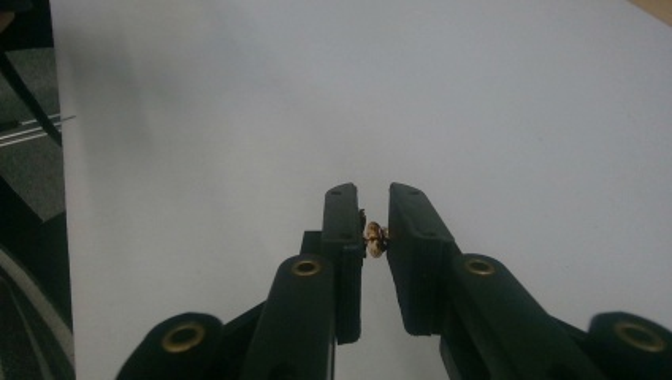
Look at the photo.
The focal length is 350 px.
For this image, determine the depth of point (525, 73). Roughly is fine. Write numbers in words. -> two hundred seventy-three millimetres
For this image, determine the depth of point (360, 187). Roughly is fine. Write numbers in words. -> two hundred eight millimetres
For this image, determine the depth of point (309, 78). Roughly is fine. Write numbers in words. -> two hundred sixty millimetres
